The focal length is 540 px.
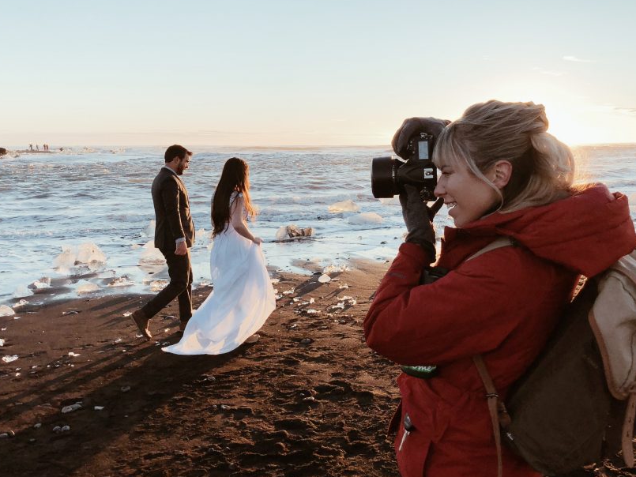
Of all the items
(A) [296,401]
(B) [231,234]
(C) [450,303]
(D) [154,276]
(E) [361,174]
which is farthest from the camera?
(E) [361,174]

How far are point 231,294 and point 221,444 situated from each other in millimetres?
2161

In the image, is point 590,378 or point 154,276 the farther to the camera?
point 154,276

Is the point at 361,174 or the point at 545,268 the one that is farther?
the point at 361,174

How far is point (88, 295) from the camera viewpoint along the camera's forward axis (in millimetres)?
7886

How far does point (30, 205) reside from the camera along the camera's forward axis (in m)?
18.5

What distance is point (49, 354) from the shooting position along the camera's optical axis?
19.0 ft

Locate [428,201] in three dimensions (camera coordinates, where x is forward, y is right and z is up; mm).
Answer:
(1755, 363, 121)

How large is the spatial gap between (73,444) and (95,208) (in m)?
15.2

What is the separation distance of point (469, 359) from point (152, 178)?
27.5 metres

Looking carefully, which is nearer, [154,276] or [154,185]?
[154,185]

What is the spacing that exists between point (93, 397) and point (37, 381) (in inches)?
29.8

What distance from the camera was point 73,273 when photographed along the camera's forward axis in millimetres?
9198

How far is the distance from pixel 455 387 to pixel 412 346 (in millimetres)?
225

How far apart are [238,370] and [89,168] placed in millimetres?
34150

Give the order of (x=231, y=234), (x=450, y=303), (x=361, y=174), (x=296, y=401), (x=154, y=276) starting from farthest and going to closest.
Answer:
(x=361, y=174) → (x=154, y=276) → (x=231, y=234) → (x=296, y=401) → (x=450, y=303)

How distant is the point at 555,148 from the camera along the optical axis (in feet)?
4.69

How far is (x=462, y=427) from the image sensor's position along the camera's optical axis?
152 cm

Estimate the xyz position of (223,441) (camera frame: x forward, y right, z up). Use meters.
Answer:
(3.99, -0.69, -1.49)

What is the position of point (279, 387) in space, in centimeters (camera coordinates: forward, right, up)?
(485, -34, -133)

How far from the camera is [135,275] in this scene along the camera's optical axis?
9.16 metres

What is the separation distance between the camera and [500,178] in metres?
1.45

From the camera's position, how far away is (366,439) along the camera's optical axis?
390cm
